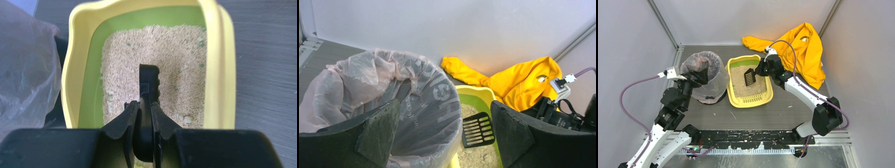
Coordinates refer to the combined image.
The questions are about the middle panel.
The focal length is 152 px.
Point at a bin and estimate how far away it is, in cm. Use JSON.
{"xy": [414, 94], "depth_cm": 33.2}
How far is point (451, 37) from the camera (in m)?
0.683
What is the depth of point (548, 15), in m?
0.672
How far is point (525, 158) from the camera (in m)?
0.083
